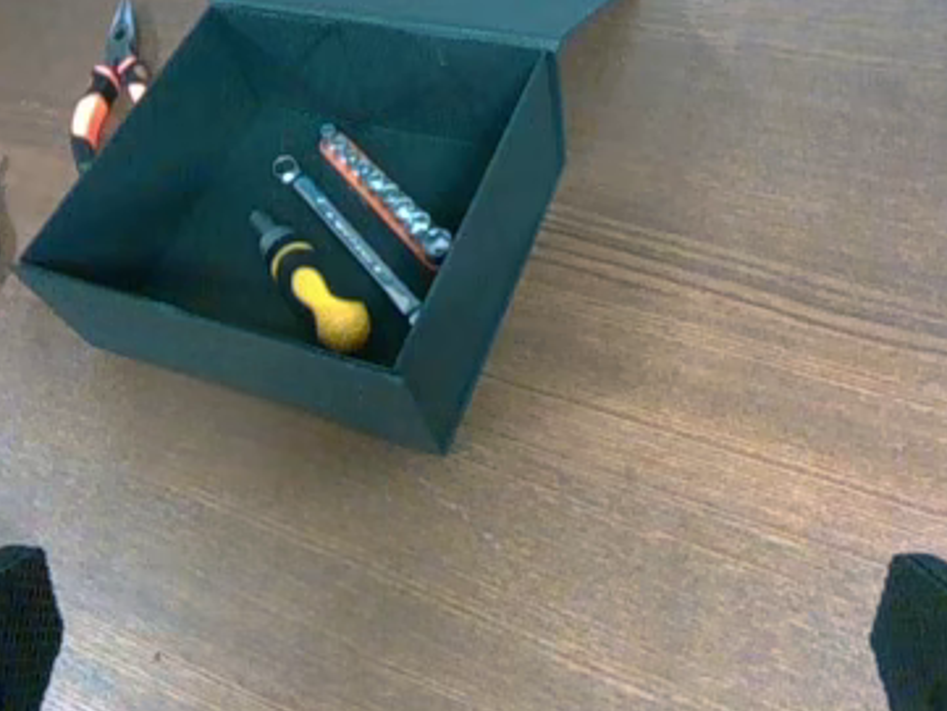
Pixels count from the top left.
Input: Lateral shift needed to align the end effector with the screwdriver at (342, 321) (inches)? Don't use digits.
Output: left: two inches
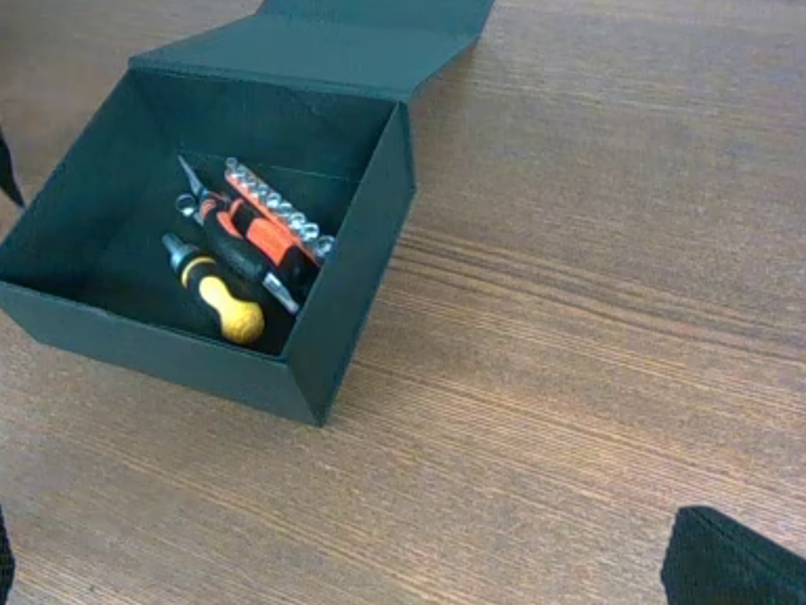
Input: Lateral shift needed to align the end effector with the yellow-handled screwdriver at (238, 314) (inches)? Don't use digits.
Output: left: two inches
